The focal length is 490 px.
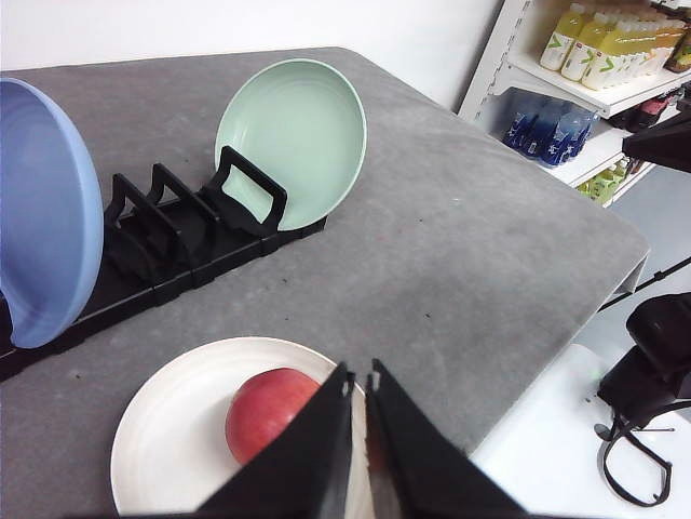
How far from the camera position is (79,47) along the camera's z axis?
0.754m

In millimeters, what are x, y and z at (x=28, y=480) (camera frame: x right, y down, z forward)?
(-225, 151, 333)

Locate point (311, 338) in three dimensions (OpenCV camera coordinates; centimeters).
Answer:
(-4.8, 8.1, 49.4)

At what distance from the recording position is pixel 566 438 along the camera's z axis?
49.1 centimetres

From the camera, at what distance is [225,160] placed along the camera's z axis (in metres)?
0.576

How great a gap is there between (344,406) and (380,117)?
88.3 cm

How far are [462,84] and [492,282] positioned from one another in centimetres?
120.4

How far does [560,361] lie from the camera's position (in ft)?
1.875

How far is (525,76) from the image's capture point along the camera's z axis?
60.66 inches

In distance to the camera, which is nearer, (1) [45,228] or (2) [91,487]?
(2) [91,487]

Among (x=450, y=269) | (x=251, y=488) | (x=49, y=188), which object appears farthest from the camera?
(x=450, y=269)

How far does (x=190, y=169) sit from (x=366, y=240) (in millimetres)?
250

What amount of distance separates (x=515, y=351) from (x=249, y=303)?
0.303 m

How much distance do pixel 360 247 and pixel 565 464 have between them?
0.326 meters

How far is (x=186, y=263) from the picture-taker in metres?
0.485

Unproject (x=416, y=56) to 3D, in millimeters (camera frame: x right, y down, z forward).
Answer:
(160, -569, 1386)

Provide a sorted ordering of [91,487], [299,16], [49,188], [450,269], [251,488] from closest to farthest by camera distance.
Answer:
[251,488] → [91,487] → [49,188] → [450,269] → [299,16]

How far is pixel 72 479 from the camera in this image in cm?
34.2

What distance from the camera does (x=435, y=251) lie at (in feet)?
2.169

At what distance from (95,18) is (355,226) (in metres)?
0.518

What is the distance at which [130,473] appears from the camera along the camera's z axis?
1.132 feet

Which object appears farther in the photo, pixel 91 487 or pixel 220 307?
pixel 220 307
